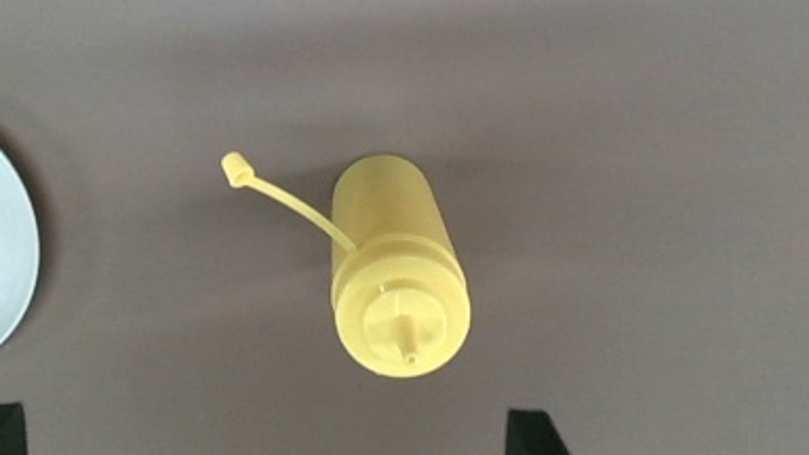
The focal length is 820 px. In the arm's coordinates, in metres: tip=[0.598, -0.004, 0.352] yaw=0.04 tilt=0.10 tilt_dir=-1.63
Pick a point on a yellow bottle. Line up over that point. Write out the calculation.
Yellow bottle: at (399, 285)
Where the gripper would land: (310, 101)
Gap right in the picture: about 0.042 m
Gap up in the picture: about -0.052 m
Picture right, in the arm's axes = (cos(yaw), sin(yaw)) = (cos(0.04), sin(0.04)) = (0.999, 0.040)
Picture up, in the arm's axes = (-sin(yaw), cos(yaw)) = (-0.040, 0.999)
Move = gap right * picture right + gap up * picture up = 0.042 * (0.999, 0.040) + (-0.052) * (-0.040, 0.999) = (0.044, -0.050) m
Target = tip + move = (0.598, -0.004) + (0.044, -0.050) = (0.642, -0.054) m
Distance to move = sqrt(0.044^2 + (-0.050)^2) = 0.067 m
Lined up before moving (within 0.02 m)? 0.067 >= 0.02, so no
